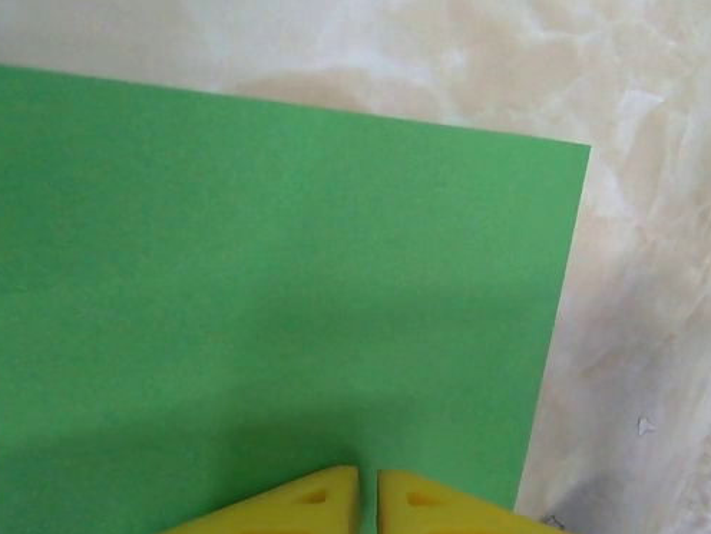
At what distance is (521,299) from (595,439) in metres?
0.069

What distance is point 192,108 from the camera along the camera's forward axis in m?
0.062

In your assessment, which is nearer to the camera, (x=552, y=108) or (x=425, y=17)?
(x=425, y=17)

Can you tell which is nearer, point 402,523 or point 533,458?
point 402,523

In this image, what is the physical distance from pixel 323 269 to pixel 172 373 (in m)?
0.024

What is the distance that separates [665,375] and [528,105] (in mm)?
123

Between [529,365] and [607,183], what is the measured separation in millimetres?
45

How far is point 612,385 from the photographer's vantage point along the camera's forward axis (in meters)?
0.153

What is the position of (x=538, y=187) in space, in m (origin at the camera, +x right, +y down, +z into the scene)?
(0.035, -0.015, 0.107)

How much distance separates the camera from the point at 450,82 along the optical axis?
8.8cm

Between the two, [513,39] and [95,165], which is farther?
[513,39]

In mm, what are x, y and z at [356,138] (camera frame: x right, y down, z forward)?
(0, -17, 77)

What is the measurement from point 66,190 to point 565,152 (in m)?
0.090

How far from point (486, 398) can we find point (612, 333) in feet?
0.179

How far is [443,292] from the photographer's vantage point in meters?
0.096

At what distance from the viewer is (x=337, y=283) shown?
0.080m

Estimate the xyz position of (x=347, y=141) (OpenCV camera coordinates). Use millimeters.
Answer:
(-1, -17, 76)

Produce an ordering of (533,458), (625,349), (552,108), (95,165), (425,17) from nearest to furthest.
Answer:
1. (95,165)
2. (425,17)
3. (552,108)
4. (533,458)
5. (625,349)

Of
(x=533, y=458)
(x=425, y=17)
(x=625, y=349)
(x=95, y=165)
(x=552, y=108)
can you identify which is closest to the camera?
(x=95, y=165)

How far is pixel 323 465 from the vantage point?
0.285 ft

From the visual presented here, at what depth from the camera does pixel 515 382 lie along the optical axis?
4.60 inches

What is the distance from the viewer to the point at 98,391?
6.2 centimetres

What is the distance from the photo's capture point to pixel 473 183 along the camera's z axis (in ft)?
0.311
